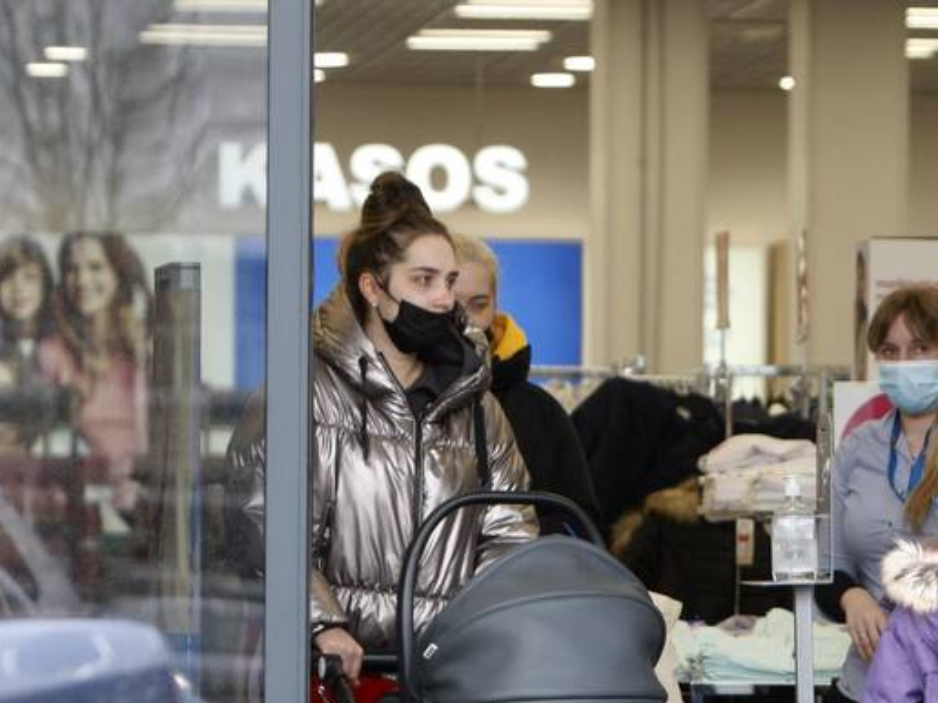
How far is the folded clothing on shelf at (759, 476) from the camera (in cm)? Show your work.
Endpoints: (699, 478), (818, 478)
True size ≈ 30.6 cm
Size in the image = 818 - 699 = 119 px
Focal length ≈ 6170 px
Depth = focal length × true size / size in the image = 6170 × 30.6 / 119 = 1586.6 cm
